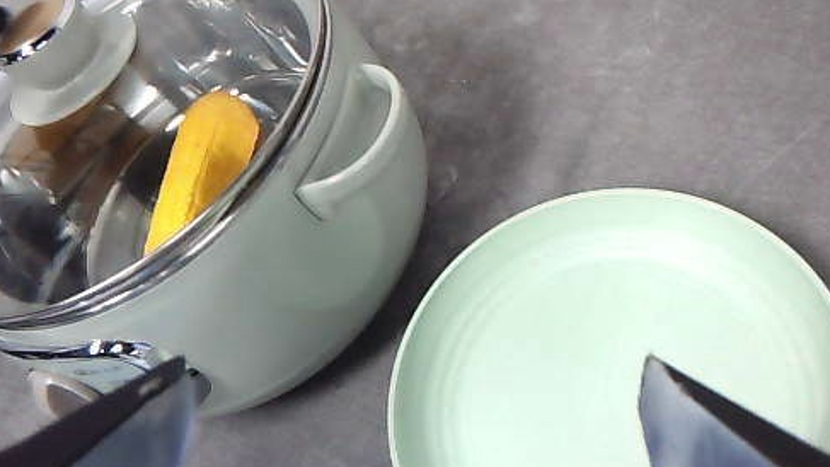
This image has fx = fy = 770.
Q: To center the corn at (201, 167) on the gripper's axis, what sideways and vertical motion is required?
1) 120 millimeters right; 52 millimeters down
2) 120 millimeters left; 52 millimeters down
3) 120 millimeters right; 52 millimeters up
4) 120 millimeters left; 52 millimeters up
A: 2) 120 millimeters left; 52 millimeters down
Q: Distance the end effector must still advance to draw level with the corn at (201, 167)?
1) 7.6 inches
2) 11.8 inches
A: 2) 11.8 inches
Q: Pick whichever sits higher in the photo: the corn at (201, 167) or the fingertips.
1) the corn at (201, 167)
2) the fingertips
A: 1) the corn at (201, 167)
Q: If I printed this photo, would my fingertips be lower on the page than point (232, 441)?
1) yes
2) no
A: 2) no
